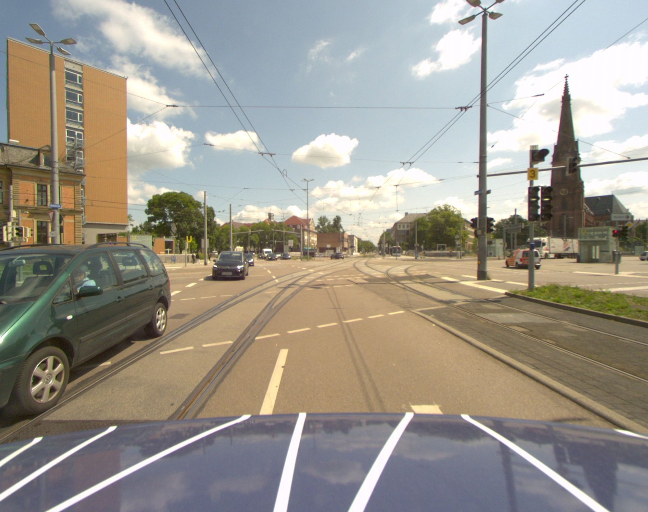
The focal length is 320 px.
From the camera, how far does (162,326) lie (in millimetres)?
5961

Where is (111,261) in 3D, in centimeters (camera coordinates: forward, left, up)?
(459, 324, -9)

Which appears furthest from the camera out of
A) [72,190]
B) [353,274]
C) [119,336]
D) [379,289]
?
[72,190]

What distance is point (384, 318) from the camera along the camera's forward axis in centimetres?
811

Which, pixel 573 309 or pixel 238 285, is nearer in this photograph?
pixel 573 309

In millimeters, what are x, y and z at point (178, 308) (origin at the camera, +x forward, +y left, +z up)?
(9650, 4581, -1648)

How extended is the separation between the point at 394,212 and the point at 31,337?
3073 cm

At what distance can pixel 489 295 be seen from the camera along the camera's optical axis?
12.1 meters

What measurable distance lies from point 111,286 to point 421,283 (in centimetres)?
1557

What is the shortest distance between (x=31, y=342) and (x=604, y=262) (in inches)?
1994

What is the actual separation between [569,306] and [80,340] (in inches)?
437

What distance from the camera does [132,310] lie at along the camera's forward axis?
4722mm

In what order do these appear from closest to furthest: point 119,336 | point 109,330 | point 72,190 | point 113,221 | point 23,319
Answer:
point 23,319
point 109,330
point 119,336
point 72,190
point 113,221

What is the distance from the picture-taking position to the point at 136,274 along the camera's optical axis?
5.24m

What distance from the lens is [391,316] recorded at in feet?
27.3

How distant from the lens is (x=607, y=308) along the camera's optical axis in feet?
29.4

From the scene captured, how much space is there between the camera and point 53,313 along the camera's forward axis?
323cm

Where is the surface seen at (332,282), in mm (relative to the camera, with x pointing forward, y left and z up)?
(17955, -388, -1519)

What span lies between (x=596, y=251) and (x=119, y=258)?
5229cm

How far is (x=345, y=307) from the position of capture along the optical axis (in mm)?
9767

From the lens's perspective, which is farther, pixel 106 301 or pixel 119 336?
pixel 119 336

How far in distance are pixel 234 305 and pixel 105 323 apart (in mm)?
6228

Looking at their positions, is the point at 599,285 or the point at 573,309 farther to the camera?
the point at 599,285
